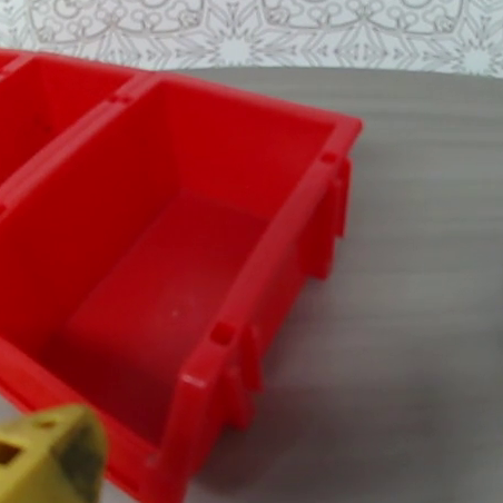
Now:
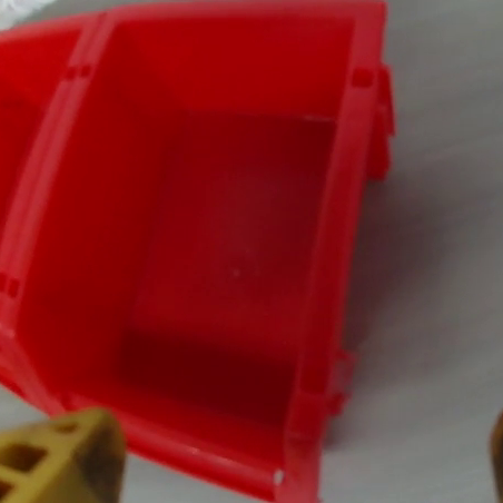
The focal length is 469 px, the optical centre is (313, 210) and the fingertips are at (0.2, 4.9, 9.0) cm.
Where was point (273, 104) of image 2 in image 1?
[251, 198]
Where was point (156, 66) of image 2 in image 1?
[174, 131]
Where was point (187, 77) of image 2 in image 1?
[194, 151]
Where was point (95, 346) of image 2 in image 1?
[30, 317]
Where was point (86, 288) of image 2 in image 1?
[47, 262]
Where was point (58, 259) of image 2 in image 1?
[41, 218]
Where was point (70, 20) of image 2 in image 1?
[125, 68]
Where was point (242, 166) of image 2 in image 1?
[209, 239]
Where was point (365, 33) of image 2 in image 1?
[340, 134]
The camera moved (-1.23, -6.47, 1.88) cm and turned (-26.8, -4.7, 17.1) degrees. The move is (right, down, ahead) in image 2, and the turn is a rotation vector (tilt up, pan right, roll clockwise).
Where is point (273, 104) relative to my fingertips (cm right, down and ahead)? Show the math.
Match in image 1: (251, 198)
Lens distortion: small
With the camera's turn undone = (251, 198) rotated by (26.8, 4.7, -17.1) degrees = (248, -21)
Shift in y = -21 − 104 = -125 px
Pixels from centre = -21 − 210 = -231 px
Depth = (focal length × move down − pixels from centre × move ahead) ÷ shift = (469 × (-6.47) − (-231) × 1.88) ÷ (-125) = (-3034.43 − (-434.28)) ÷ (-125) = -2600.15 ÷ (-125) = 20.8 cm
Right of the camera = (x − centre x) × depth ÷ focal length = (273 − 313) × 20.8 ÷ 469 = -1.8 cm
Down from the camera = (y − centre y) × depth ÷ focal length = (104 − 210) × 20.8 ÷ 469 = -4.7 cm
From the fingertips = (right, down, depth) − fingertips = (-1.8, -4.7, 20.8) − (0.2, 4.9, 9.0) = (-2.0, -9.6, 11.8) cm
Between the fingers? no
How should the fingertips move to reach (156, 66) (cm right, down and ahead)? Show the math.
Match in image 1: (174, 131)
Lens distortion: too large to triangulate
Depth by eye ≈ 19.7 cm
Right of the camera ≈ -7.2 cm
Down from the camera ≈ -6.6 cm
From the fingertips = (right, down, depth) − fingertips = (-7.2, -6.6, 19.7) − (0.2, 4.9, 9.0) = (-7.4, -11.5, 10.7) cm
Between the fingers? no
